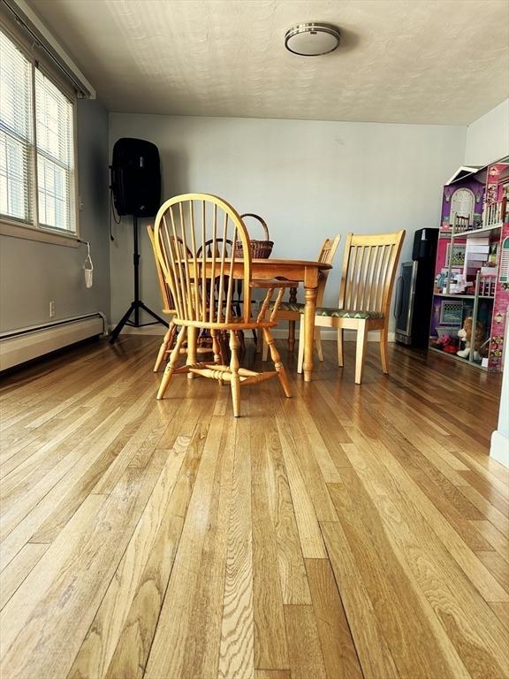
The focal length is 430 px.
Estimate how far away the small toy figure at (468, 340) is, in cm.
346.9
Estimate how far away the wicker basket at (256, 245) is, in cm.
269.9
